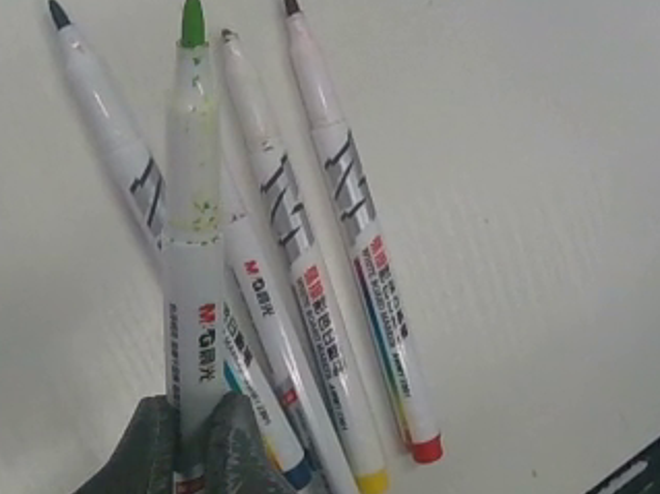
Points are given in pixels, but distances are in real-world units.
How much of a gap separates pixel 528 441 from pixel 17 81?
0.610ft

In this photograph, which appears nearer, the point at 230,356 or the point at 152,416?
the point at 152,416

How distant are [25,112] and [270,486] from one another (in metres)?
0.115

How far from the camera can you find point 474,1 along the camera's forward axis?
241 mm

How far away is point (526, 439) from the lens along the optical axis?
0.260 meters

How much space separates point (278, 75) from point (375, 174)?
39 millimetres

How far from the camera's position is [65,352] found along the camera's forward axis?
18.4cm

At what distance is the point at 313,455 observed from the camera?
0.699 feet

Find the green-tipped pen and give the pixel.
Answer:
[191, 168]

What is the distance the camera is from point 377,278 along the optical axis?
218 mm

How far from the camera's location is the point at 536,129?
0.255 m

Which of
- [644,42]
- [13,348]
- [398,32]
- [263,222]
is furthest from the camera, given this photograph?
[644,42]

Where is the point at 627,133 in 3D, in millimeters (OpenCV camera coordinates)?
(97, -37, 275)

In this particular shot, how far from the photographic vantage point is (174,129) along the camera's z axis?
0.116 meters

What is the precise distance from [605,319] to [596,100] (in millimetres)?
71

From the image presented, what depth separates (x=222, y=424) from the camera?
127 mm

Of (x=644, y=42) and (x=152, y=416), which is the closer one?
(x=152, y=416)

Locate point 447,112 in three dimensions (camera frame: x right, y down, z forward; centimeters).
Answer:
(3.3, -3.8, 23.8)
